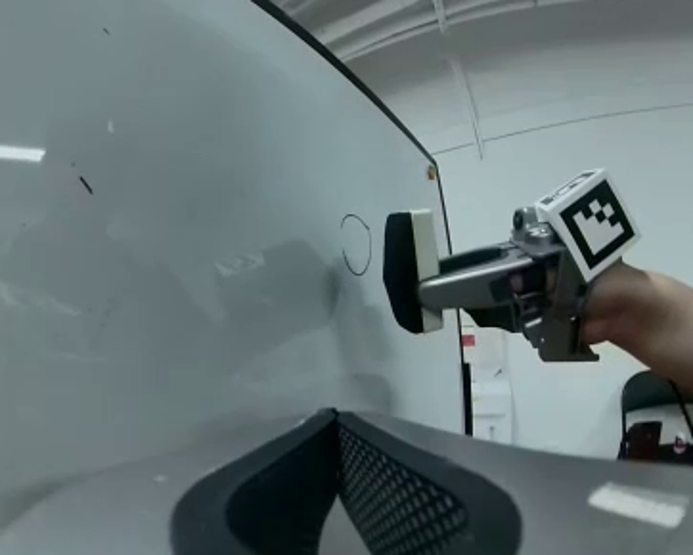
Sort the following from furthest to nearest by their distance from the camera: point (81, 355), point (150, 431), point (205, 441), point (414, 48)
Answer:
1. point (414, 48)
2. point (205, 441)
3. point (150, 431)
4. point (81, 355)

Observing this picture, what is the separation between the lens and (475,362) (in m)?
1.397

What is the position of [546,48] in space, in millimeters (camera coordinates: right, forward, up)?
(1271, 1314, 1407)

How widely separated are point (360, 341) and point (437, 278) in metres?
0.135

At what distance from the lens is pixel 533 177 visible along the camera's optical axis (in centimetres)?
139.9

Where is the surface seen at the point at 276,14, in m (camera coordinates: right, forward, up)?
(-0.082, 0.276, 0.329)

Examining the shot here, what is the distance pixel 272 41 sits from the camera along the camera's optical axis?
0.268 metres

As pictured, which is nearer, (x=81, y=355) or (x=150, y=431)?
(x=81, y=355)

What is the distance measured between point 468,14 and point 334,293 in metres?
1.884

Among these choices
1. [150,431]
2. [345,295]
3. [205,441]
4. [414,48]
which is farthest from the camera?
[414,48]

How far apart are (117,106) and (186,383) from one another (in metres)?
0.184

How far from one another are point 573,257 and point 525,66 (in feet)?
6.557

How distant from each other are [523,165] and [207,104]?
1721 mm

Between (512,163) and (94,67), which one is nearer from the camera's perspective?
(94,67)

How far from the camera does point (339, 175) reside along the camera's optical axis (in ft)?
1.137

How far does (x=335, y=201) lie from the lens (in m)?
0.331

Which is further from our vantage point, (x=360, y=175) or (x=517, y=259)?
(x=360, y=175)

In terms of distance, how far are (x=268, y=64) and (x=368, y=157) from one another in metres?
0.209

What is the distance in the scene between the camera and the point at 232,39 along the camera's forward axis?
217 millimetres

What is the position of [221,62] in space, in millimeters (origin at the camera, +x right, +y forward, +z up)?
(-109, 206, 192)

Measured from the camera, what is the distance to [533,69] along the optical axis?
4.494 feet

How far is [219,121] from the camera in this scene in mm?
202

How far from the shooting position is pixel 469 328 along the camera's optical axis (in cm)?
140.6
